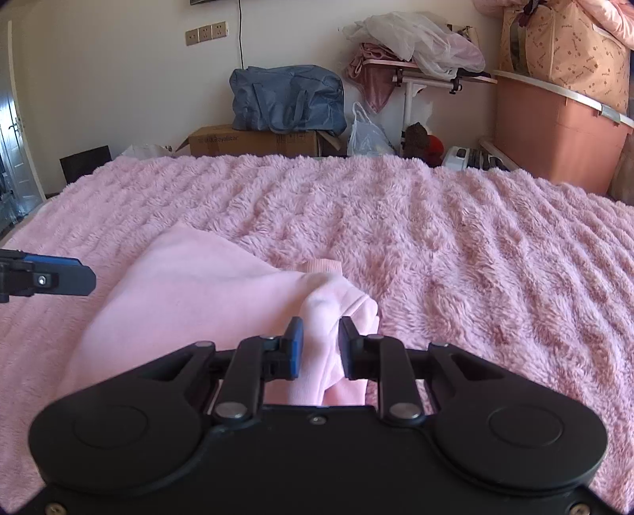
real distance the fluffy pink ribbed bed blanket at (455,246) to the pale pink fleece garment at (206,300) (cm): 31.7
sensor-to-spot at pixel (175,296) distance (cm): 24.7
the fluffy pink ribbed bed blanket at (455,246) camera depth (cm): 37.1
